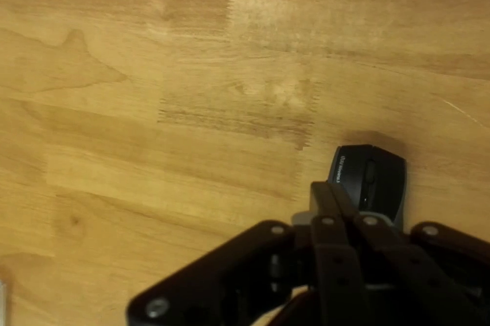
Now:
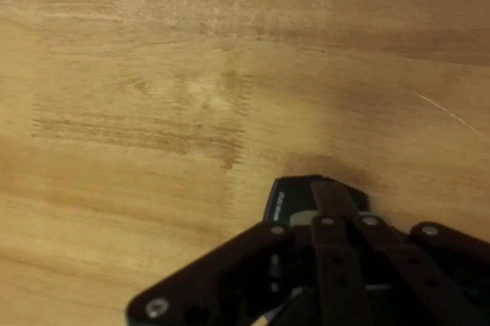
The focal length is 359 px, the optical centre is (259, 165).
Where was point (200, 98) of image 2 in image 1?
[283, 98]
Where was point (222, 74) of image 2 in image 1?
[300, 81]
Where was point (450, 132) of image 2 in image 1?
[465, 128]
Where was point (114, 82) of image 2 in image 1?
[220, 85]
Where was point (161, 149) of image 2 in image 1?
[251, 134]
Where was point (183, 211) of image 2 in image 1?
[264, 180]
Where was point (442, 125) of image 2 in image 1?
[460, 123]
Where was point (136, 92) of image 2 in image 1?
[236, 92]
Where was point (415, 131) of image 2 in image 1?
[440, 126]
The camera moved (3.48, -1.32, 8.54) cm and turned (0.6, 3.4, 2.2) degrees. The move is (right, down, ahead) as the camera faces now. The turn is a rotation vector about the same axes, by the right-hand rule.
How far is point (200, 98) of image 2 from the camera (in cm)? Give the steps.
Match in image 1: (283, 98)
Lens distortion: small
Corrected for the turn = (283, 98) rotated by (-0.6, -3.4, -2.2) degrees = (259, 102)
Disparity in x = 259 − 200 = 59 px
Pixels from centre = 259 − 259 = 0 px
Depth = (focal length × move right − pixels from centre × move ahead) ÷ disparity = (359 × 3.48 − 0 × 8.54) ÷ 59 = (1249.32 − 0) ÷ 59 = 1249.32 ÷ 59 = 21.2 cm
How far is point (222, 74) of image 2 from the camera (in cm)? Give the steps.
Match in image 1: (300, 81)
Lens distortion: small
Corrected for the turn = (300, 81) rotated by (-0.6, -3.4, -2.2) degrees = (275, 84)
Disparity in x = 275 − 222 = 53 px
Pixels from centre = 275 − 259 = 16 px
Depth = (focal length × move right − pixels from centre × move ahead) ÷ disparity = (359 × 3.48 − 16 × 8.54) ÷ 53 = (1249.32 − 136.64) ÷ 53 = 1112.68 ÷ 53 = 21.0 cm
